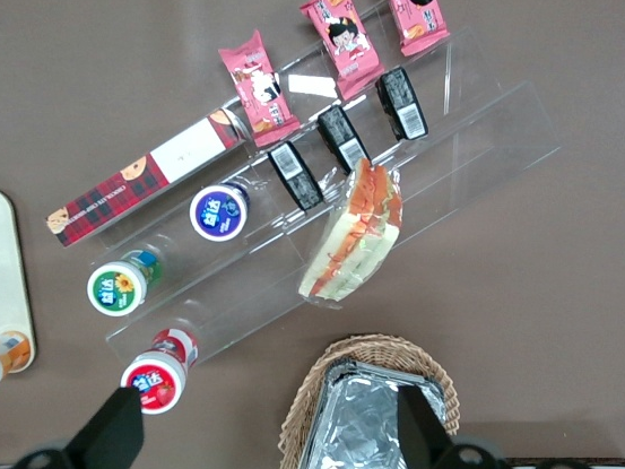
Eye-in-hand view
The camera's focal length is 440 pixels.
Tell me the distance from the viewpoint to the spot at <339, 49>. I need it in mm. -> 506
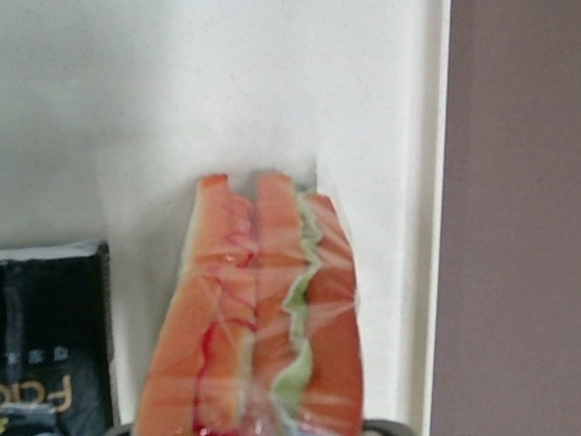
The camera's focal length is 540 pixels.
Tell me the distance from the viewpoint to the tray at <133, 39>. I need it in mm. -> 184
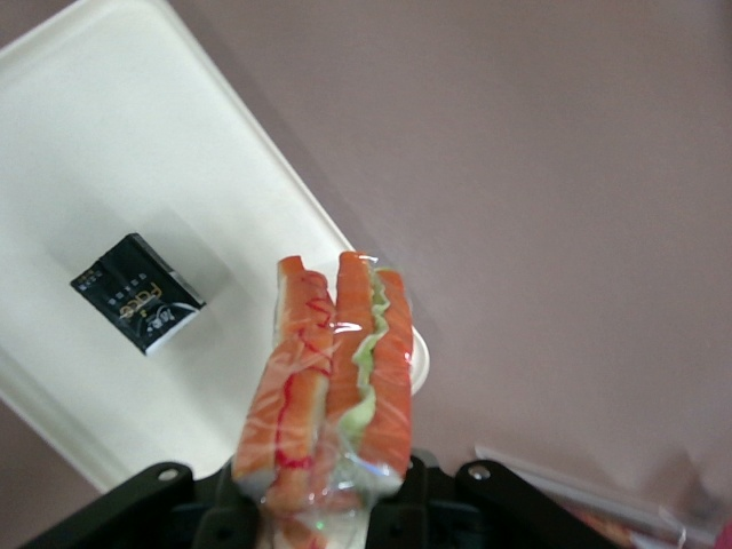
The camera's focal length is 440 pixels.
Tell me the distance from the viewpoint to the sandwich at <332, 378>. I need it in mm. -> 109
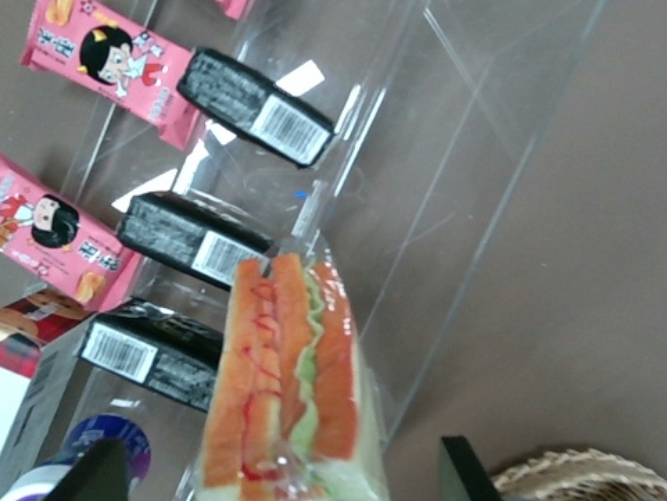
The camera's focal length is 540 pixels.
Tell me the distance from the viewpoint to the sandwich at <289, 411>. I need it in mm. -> 162
